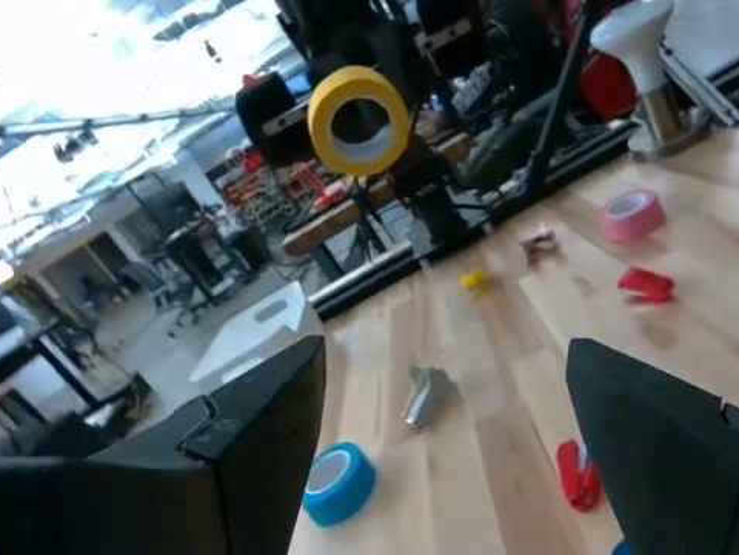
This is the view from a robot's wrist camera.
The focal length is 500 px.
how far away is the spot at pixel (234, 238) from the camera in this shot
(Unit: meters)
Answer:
5.062
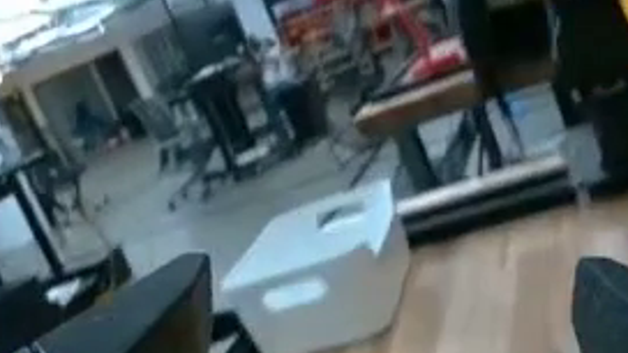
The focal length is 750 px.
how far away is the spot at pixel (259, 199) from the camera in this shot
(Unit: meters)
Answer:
5.087
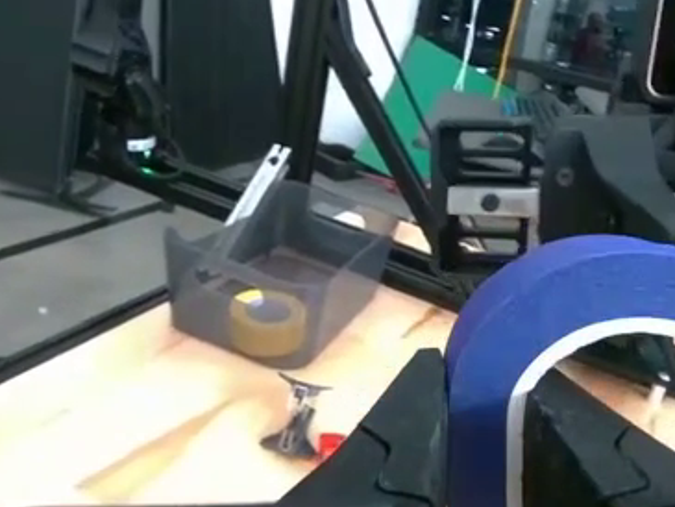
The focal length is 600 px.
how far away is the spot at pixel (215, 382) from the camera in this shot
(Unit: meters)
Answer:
0.450
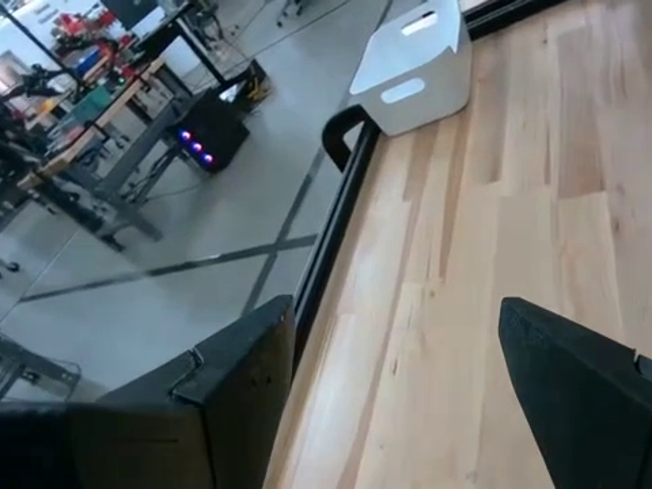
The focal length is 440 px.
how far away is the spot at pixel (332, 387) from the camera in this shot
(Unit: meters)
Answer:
0.381
